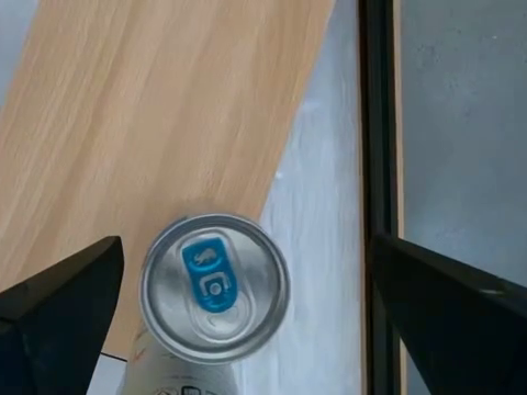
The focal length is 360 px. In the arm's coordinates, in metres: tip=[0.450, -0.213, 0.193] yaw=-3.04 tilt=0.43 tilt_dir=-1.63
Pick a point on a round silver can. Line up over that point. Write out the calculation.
Round silver can: at (214, 288)
Where the gripper would land: (240, 255)
Error right in the image ≈ -0.009 m
Error up in the image ≈ -0.011 m
Image right, in the arm's axes = (cos(yaw), sin(yaw)) = (cos(-3.04), sin(-3.04)) = (-0.995, -0.101)
Image up, in the arm's axes = (-sin(yaw), cos(yaw)) = (0.101, -0.995)
Move = error right × image right + error up × image up = -0.009 × (-0.995, -0.101) + (-0.011) × (0.101, -0.995) = (0.008, 0.012) m
New position = tip + move = (0.450, -0.213) + (0.008, 0.012) = (0.458, -0.201) m
Distance to move = √(0.008² + 0.012²) = 0.014 m
Lined up before moving (within 0.02 m)? 0.014 < 0.02, so yes
